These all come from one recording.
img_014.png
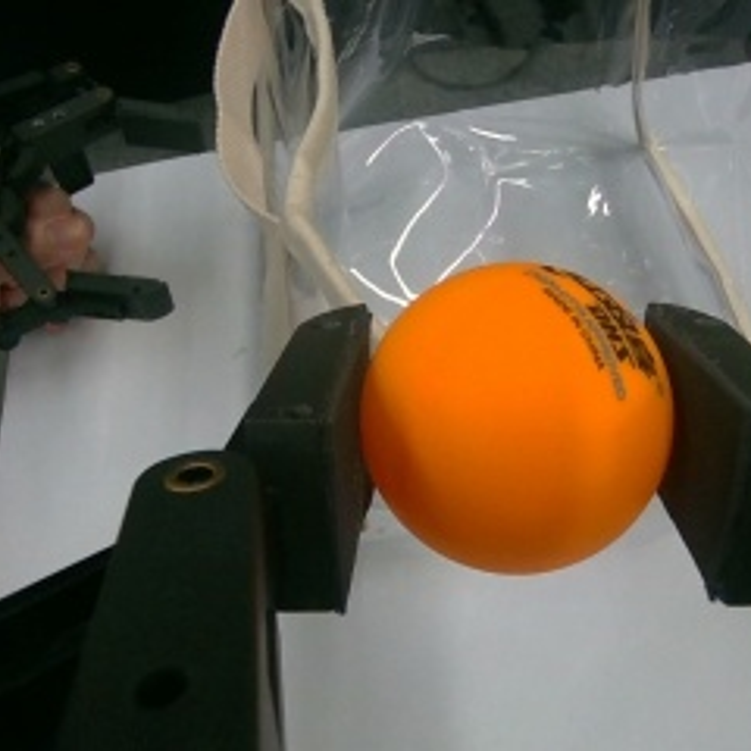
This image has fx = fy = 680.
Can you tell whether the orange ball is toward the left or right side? right
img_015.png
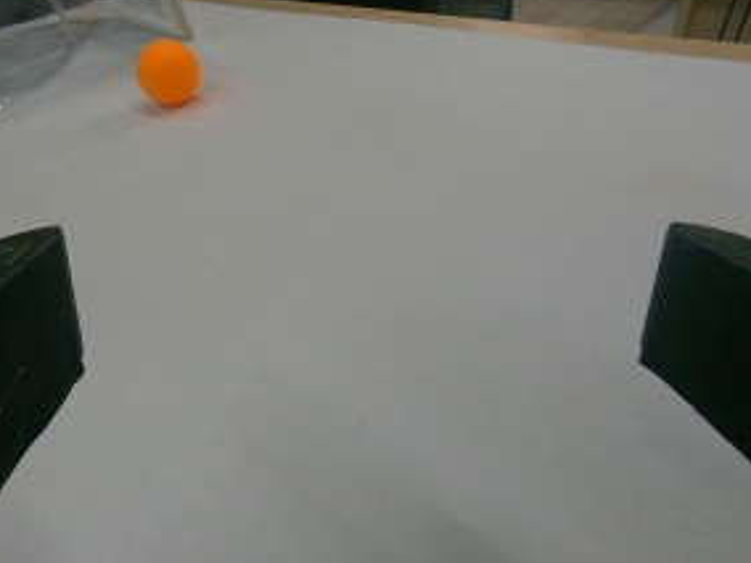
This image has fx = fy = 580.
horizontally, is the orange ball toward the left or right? left
